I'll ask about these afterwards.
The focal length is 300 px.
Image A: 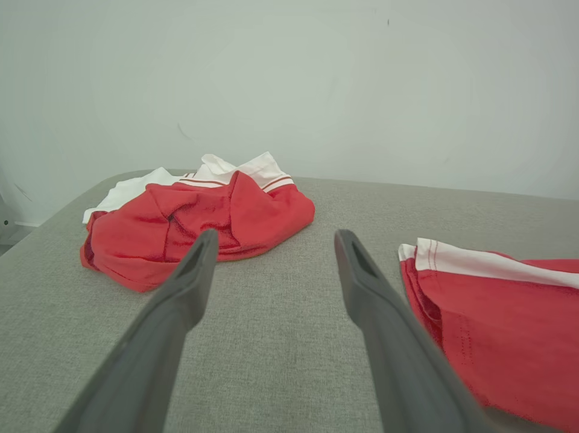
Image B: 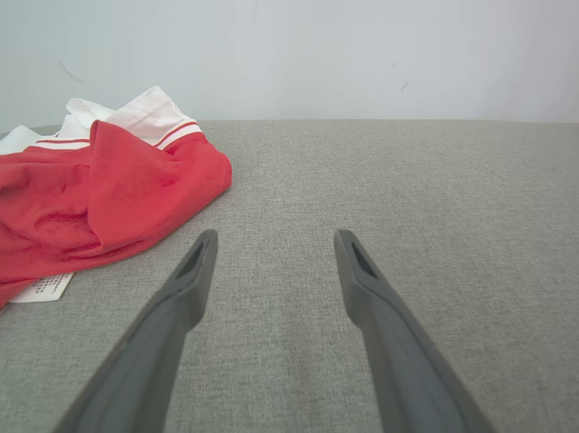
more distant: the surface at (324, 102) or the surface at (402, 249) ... surface at (324, 102)
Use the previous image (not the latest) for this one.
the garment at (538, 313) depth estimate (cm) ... 23.9
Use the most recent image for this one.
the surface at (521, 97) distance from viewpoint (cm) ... 56.0
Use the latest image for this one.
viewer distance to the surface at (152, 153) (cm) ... 20.3
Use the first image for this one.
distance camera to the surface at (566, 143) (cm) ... 58.8
